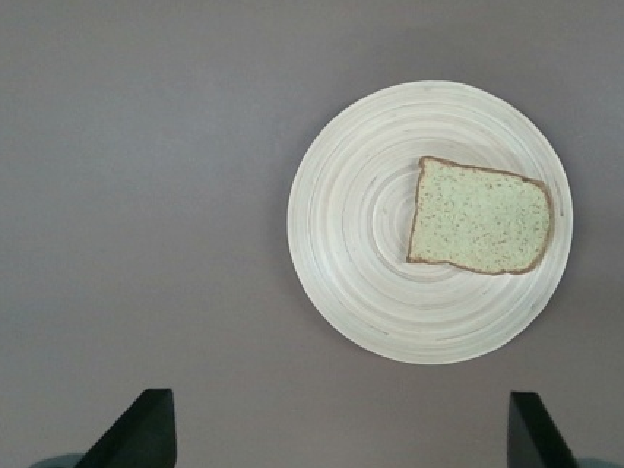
Compare the plate at pixel column 412, row 313 and the bread at pixel column 484, row 220. Which is longer in real life?
The plate
Going by the picture alone, is the plate at pixel column 412, row 313 up or down from the bread at pixel column 484, row 220? One word.
Down
With the wrist camera held in place, toward which side should the plate at pixel column 412, row 313 be moved to centre it horizontally in the image?
Left
which way should the bread at pixel column 484, row 220 move sideways to be horizontally centered in the image? one word please.
Left
